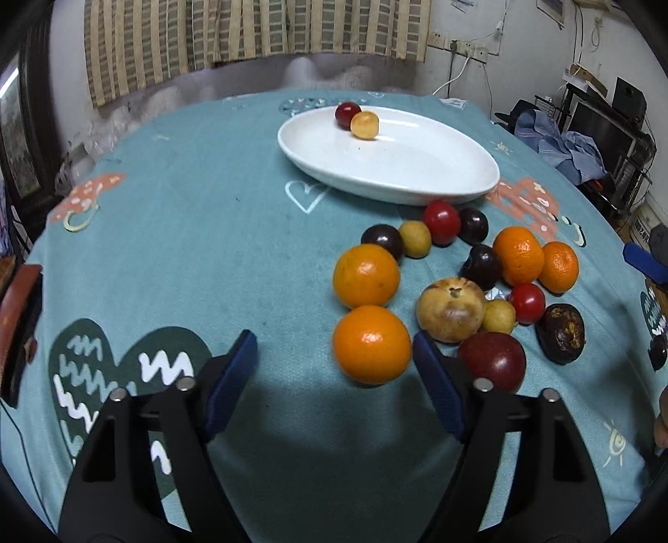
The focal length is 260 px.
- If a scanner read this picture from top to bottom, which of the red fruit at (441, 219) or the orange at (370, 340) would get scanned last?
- The orange
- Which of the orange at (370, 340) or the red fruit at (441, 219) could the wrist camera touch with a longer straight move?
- The red fruit
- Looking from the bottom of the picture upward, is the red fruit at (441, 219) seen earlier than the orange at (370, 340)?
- No
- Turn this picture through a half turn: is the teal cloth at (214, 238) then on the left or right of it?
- Right
